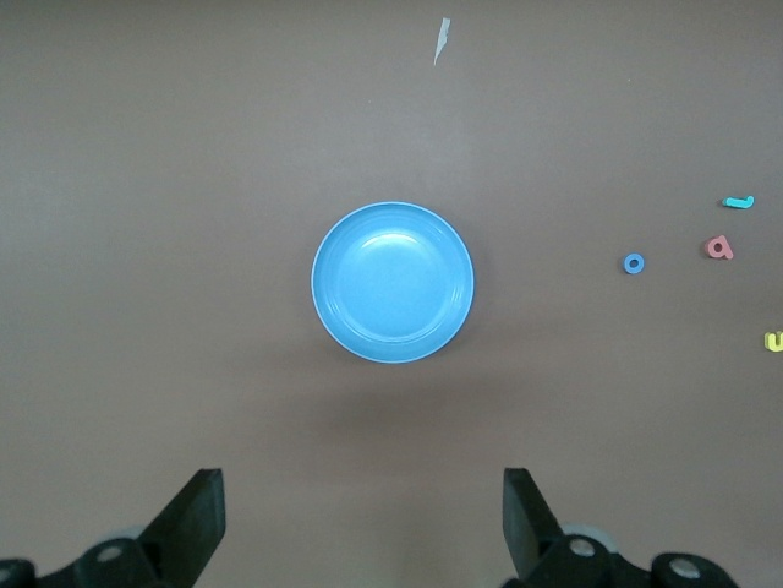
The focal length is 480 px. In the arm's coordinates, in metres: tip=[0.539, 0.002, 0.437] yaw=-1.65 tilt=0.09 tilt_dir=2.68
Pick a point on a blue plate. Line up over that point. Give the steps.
Blue plate: at (394, 282)
Spot straight below the gripper: (399, 288)
Gap right in the picture ≈ -0.006 m
Gap up in the picture ≈ 0.008 m
Picture right, in the arm's axes = (cos(yaw), sin(yaw)) = (cos(-1.65), sin(-1.65)) = (-0.079, -0.997)
Picture up, in the arm's axes = (-sin(yaw), cos(yaw)) = (0.997, -0.079)
Move = gap right × picture right + gap up × picture up = -0.006 × (-0.079, -0.997) + 0.008 × (0.997, -0.079) = (0.008, 0.005) m
Target = tip + move = (0.539, 0.002) + (0.008, 0.005) = (0.547, 0.007) m
Distance to move = √(0.008² + 0.005²) = 0.009 m
Lined up before moving (within 0.02 m)? 0.009 < 0.02, so yes
